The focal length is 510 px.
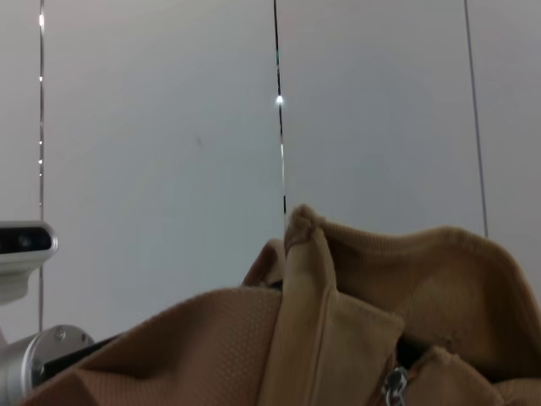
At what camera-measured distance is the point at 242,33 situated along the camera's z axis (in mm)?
786

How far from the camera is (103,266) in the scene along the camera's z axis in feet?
2.528

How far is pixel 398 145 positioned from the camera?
2.398 feet

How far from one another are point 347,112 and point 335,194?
122 mm

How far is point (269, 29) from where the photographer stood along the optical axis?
782 millimetres

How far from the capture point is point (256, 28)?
78.5 cm

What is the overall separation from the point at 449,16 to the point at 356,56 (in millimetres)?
138

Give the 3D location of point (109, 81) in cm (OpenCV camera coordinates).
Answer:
(-25.3, -18.6, 78.2)

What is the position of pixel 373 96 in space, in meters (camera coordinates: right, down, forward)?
(0.141, -0.156, 0.744)

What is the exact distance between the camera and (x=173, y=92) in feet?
2.615

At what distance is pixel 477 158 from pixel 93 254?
1.859ft

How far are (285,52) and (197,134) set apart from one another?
182 mm

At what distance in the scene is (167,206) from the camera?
2.612ft

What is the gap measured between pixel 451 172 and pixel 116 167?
0.491 metres

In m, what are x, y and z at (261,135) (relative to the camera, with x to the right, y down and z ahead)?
(-0.023, -0.106, 0.790)

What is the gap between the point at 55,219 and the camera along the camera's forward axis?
0.752 metres

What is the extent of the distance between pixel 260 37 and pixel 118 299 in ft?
1.481

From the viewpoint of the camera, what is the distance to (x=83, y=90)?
2.530 feet
